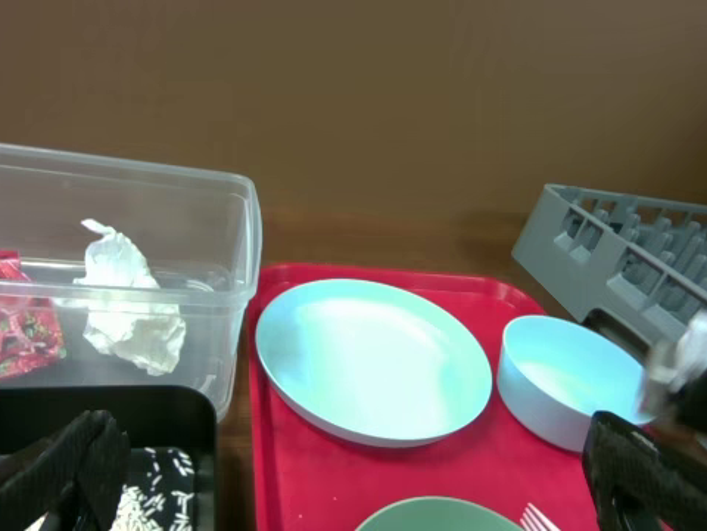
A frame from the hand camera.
Operator: What's the z-distance of point (444, 397) from the camera (meters)?
Robot: 0.361 meters
Operator: What depth does the camera see point (22, 499) at (meters)?
Robot: 0.068 meters
Operator: Assess if point (609, 511) is at a larger distance from the camera than point (382, 152).
Robot: no
Operator: Does the gap between the lens and point (657, 164) exceed 0.45 meters?
Robot: yes
Operator: Of point (252, 320) and point (442, 223), which sits deeper in the scene?
Robot: point (442, 223)
Operator: Point (657, 164) and point (382, 152): distance (meters)?
Robot: 0.431 meters
